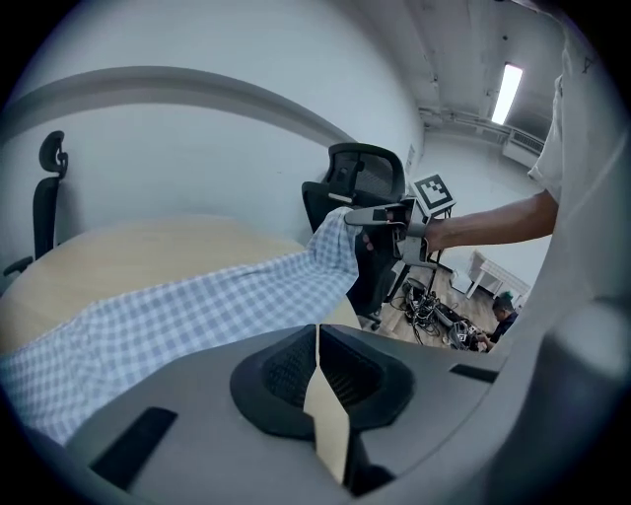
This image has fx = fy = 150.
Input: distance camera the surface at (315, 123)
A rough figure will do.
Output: Approx. 1.05 m
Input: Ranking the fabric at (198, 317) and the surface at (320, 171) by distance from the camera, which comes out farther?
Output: The surface at (320, 171)
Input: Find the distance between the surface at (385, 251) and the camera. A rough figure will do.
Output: Approx. 0.28 m
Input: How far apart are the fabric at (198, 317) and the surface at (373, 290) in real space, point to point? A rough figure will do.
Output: Approx. 0.68 m
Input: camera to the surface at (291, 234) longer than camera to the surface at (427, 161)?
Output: No
